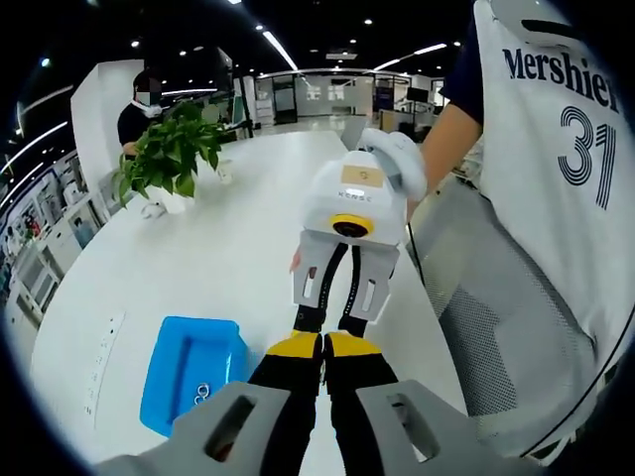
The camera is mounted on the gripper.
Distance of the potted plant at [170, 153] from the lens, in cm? ~39 centimetres
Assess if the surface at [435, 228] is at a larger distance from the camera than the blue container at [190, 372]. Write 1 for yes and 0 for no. 1
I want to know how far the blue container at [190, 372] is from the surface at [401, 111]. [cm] ~578 centimetres
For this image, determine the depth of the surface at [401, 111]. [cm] ~431 centimetres
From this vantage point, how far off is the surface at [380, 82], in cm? ~492 centimetres
